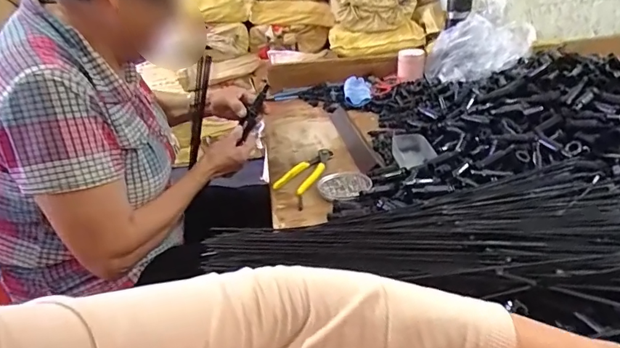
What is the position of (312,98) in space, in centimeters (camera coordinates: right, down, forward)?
(0.7, -19.6, 118.7)

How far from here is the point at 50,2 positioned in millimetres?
704

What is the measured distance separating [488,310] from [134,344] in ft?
0.741

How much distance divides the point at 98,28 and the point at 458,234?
636mm

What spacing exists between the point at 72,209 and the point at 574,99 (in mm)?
812

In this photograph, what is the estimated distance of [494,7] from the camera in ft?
3.376

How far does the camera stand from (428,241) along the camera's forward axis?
52.9 cm

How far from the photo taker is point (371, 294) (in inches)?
11.91

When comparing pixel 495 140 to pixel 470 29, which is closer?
pixel 495 140

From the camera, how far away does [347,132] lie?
102.2 cm

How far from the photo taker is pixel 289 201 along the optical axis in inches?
29.92

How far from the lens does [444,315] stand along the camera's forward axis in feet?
0.985

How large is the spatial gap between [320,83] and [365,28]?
1.005 m

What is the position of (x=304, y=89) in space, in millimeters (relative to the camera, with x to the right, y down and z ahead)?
(-16, -229, 1231)

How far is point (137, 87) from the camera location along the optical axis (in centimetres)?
81.9

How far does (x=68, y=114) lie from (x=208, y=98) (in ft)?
1.213

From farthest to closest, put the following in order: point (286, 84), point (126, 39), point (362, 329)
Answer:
point (286, 84) > point (126, 39) > point (362, 329)

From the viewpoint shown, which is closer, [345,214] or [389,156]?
[345,214]

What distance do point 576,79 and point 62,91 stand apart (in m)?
0.815

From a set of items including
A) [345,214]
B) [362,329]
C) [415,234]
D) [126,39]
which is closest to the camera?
[362,329]

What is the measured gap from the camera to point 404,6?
78.68 inches

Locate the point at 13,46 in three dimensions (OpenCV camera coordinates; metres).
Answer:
(-0.416, -0.179, 0.635)

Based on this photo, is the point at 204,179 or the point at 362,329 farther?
the point at 204,179
